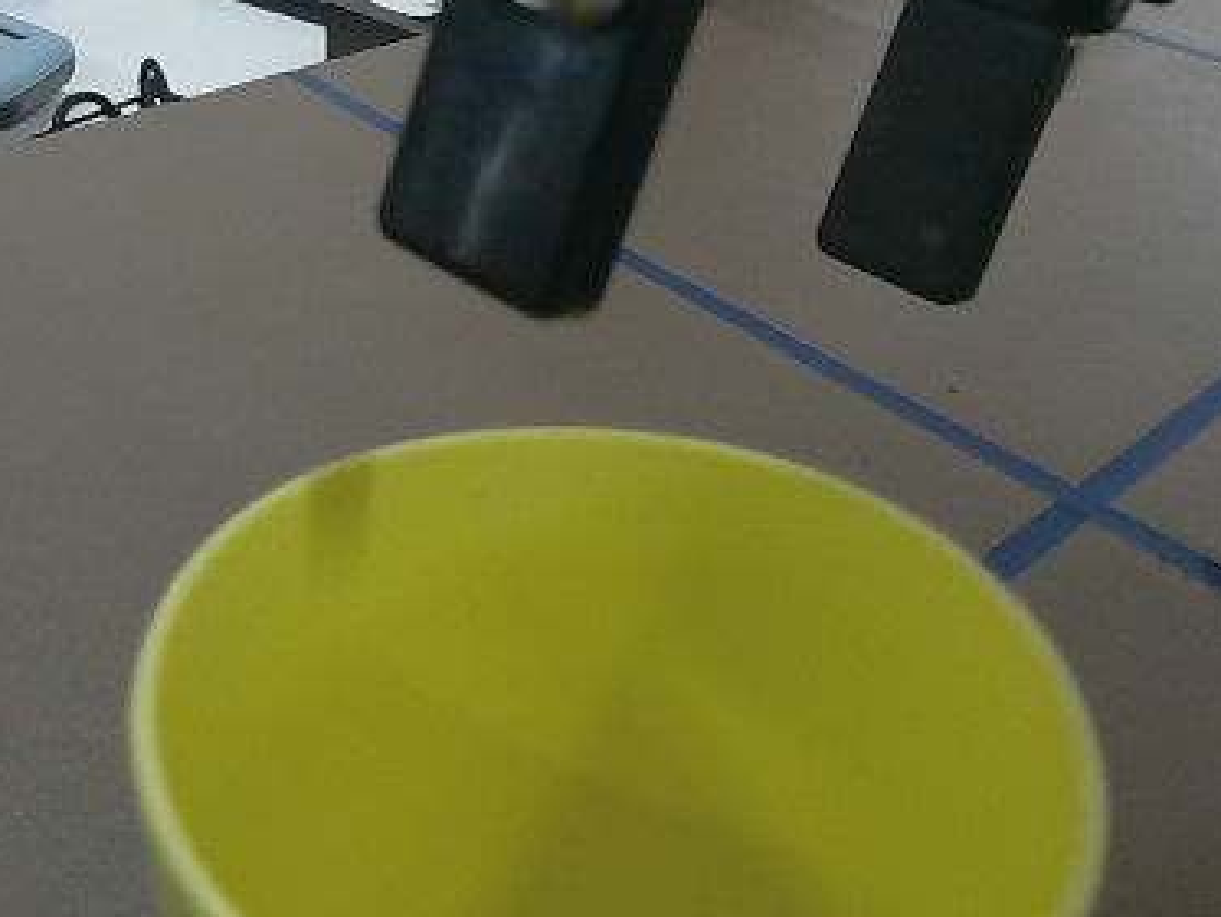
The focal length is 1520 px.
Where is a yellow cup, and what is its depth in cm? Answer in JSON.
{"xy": [531, 725], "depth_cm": 15.3}
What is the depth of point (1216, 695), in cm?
38.1
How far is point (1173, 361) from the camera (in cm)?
52.0
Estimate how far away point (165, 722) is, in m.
0.117
